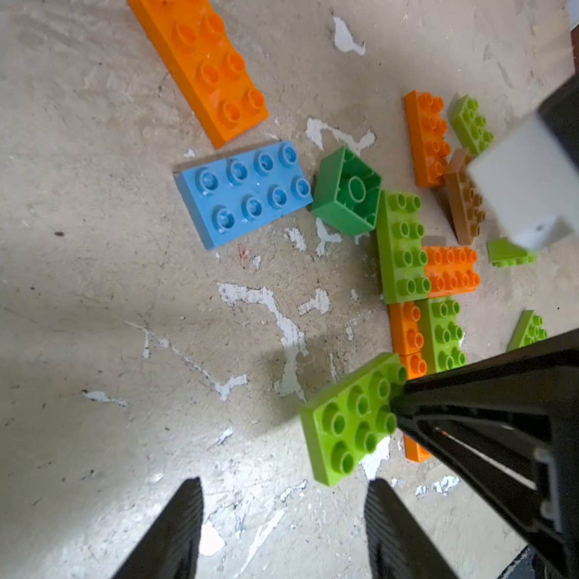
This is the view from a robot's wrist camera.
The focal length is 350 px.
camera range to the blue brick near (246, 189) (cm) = 15.7
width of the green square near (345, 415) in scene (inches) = 1.3
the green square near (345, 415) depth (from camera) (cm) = 14.4
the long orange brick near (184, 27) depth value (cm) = 14.3
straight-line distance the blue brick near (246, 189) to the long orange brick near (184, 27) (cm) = 6.5
